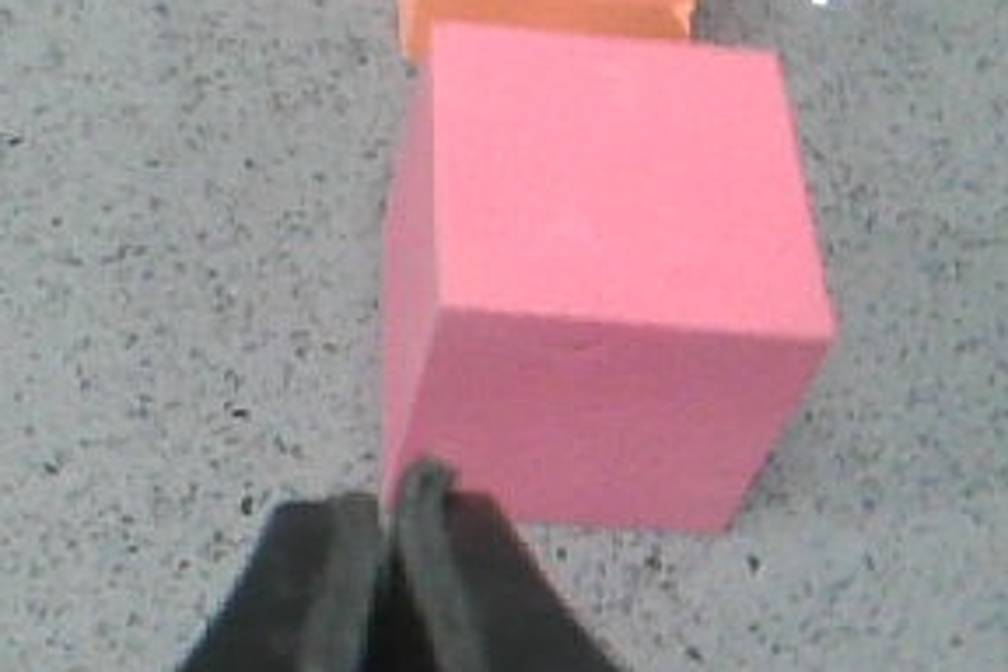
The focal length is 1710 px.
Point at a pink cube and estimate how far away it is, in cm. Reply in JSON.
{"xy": [607, 299], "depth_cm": 25.0}
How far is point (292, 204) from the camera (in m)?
0.331
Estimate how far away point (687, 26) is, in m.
0.356
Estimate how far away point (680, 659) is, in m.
0.281
